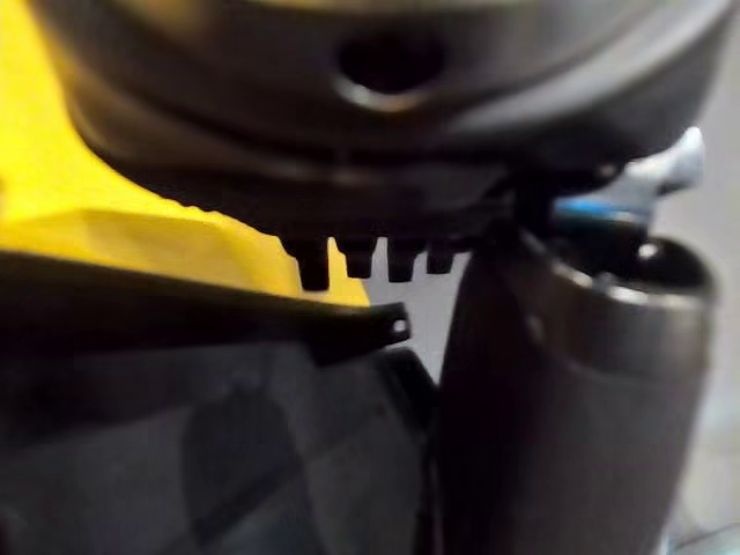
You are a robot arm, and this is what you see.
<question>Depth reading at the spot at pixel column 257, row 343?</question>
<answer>0.106 m</answer>
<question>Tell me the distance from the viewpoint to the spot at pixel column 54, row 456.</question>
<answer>0.059 m</answer>
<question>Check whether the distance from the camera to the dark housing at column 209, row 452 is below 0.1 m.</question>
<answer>yes</answer>
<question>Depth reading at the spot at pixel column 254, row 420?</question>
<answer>0.095 m</answer>
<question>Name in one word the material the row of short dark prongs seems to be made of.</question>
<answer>Plastic</answer>
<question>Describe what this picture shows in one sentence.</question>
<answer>A blurry close-up shows a rounded dark housing with a row of short prongs beneath it, a dark cylindrical part on the right, and a bright yellow surface behind on the left.</answer>
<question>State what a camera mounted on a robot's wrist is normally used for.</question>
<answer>Seeing what the robot is handling</answer>
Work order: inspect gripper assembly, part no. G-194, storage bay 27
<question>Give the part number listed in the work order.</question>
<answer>G-194</answer>
